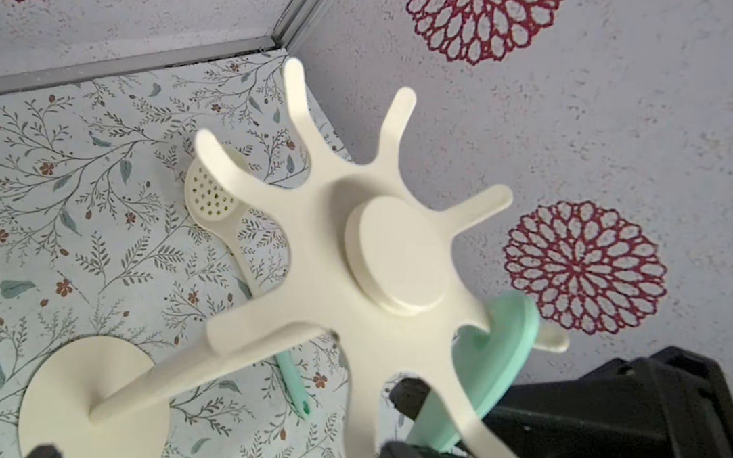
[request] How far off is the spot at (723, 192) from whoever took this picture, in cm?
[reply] 58.3 centimeters
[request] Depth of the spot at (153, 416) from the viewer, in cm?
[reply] 41.2 centimeters
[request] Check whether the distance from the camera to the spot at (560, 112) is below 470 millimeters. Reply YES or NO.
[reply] NO
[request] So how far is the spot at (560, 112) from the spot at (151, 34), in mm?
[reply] 532 millimeters
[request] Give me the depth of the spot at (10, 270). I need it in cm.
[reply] 36.8 centimeters
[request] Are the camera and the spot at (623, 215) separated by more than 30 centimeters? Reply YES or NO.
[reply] YES
